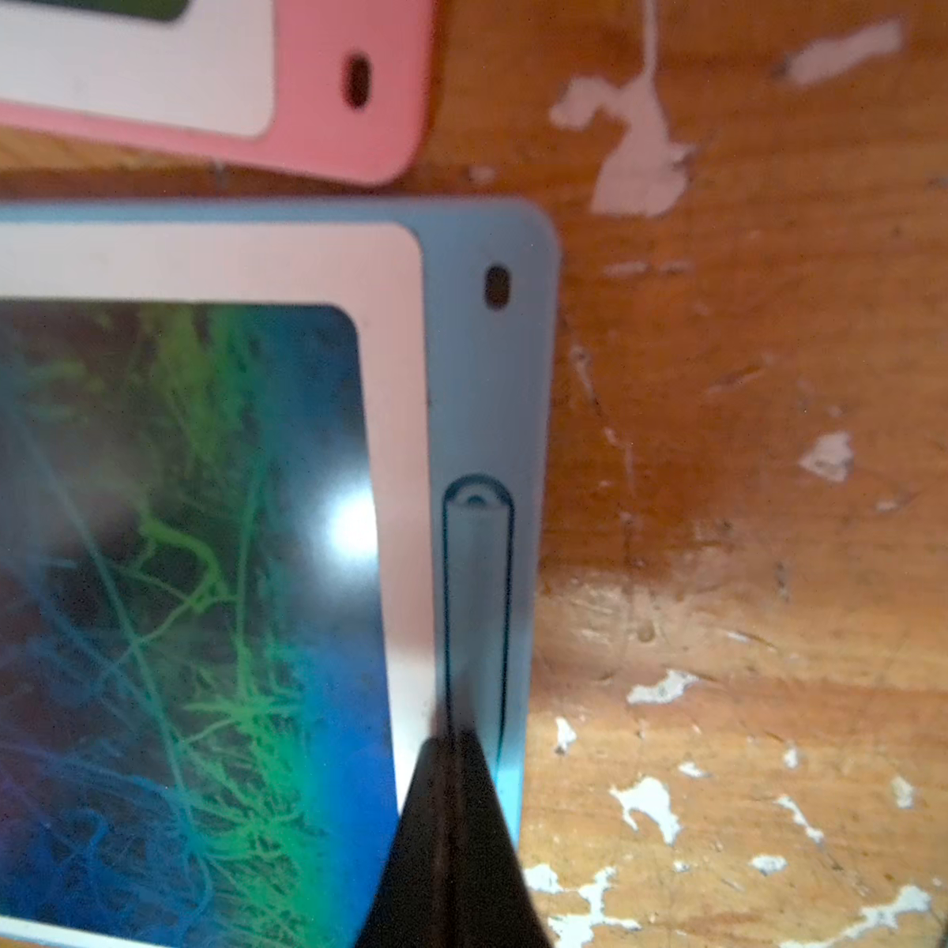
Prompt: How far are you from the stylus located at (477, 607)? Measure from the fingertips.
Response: It measures 3.3cm.

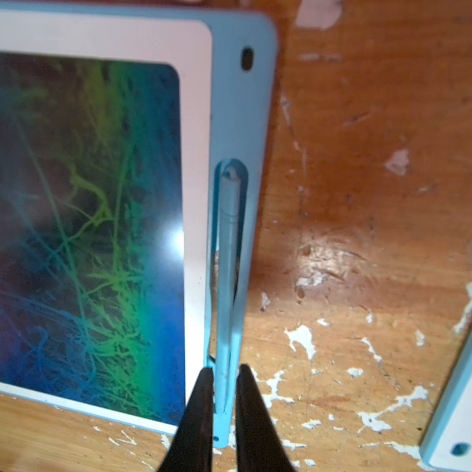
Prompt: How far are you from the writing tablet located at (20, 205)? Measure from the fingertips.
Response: It measures 10.0cm.

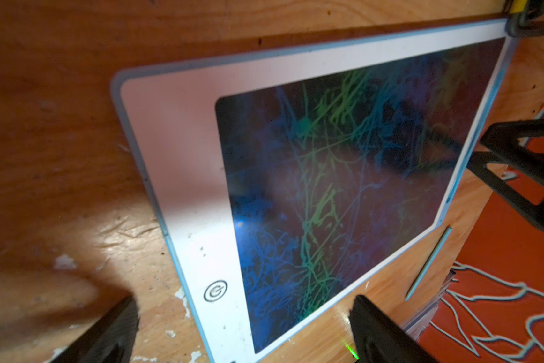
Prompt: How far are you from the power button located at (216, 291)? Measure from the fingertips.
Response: It measures 2.3cm.

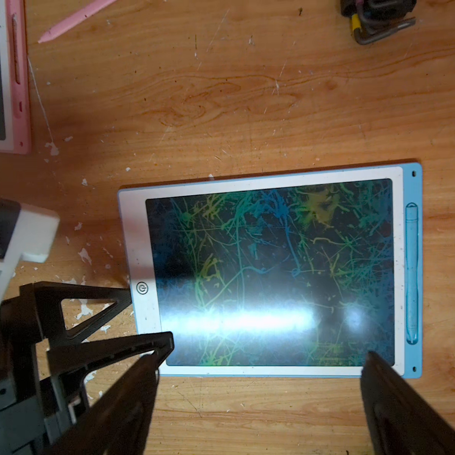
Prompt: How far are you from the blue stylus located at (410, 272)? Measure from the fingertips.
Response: It measures 19.3cm.

